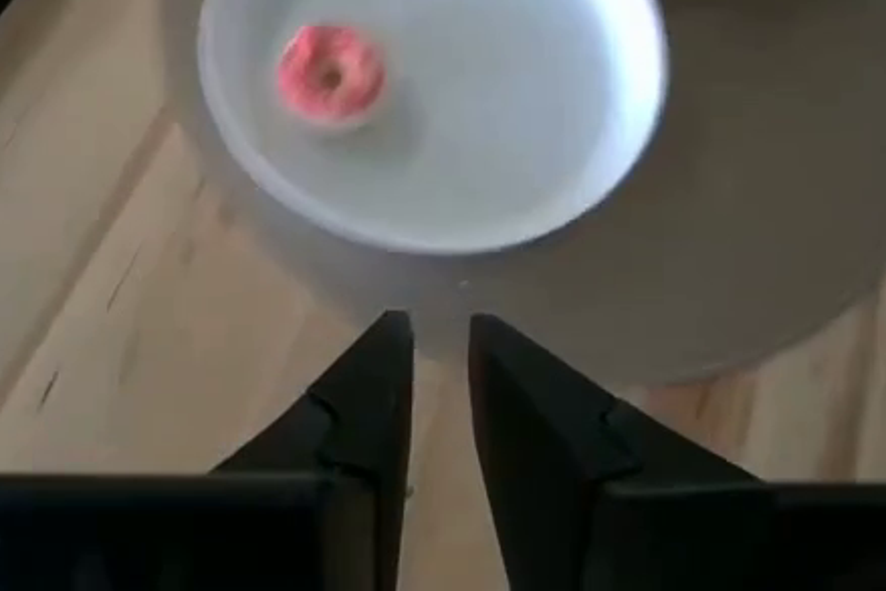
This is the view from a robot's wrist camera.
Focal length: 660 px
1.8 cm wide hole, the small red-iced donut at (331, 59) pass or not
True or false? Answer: false
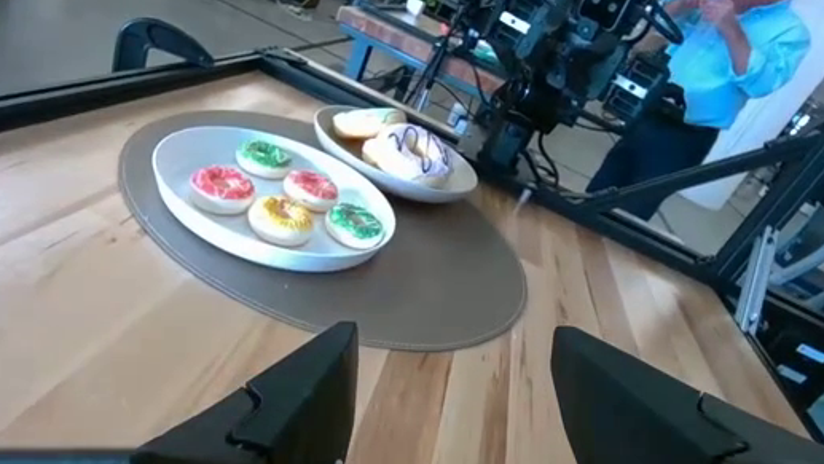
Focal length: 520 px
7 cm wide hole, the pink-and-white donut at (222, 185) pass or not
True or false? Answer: true
